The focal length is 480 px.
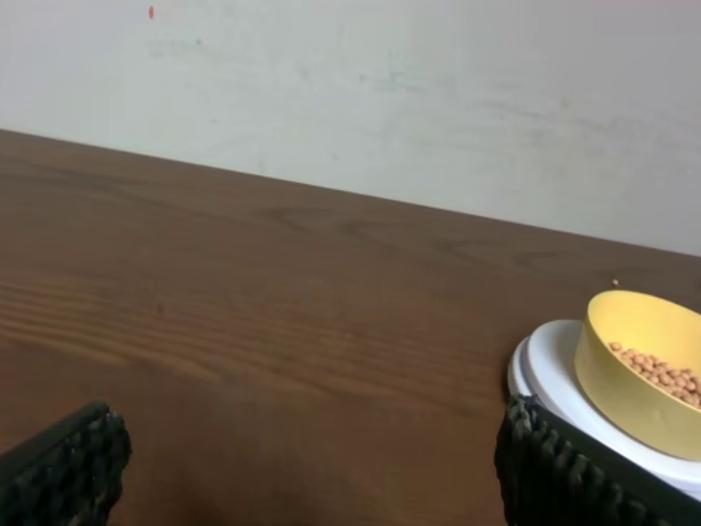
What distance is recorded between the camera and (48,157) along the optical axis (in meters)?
0.518

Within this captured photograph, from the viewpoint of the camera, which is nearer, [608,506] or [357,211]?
[608,506]

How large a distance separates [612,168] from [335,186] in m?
0.351

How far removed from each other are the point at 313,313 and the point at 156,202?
224 millimetres

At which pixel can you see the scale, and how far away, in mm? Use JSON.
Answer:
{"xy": [546, 364], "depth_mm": 335}

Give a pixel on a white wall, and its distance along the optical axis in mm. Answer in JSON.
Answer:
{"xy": [431, 88], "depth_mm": 556}

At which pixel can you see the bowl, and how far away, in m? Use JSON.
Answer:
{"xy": [641, 351], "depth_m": 0.361}

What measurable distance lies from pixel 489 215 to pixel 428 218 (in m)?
0.102

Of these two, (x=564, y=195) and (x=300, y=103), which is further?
(x=564, y=195)

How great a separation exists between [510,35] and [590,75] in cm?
10.8

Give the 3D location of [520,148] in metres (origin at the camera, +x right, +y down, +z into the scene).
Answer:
(0.208, -0.141, 0.599)

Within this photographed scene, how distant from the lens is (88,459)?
0.079m

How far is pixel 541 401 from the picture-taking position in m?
0.319

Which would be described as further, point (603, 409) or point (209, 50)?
point (209, 50)

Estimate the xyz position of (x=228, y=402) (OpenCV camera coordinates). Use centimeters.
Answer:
(-7.7, 8.8, 29.3)

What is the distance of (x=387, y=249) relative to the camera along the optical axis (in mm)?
507

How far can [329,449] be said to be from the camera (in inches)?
11.11

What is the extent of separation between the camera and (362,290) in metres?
0.432

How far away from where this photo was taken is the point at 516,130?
1.928 ft

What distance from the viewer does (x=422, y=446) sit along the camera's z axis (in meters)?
0.300
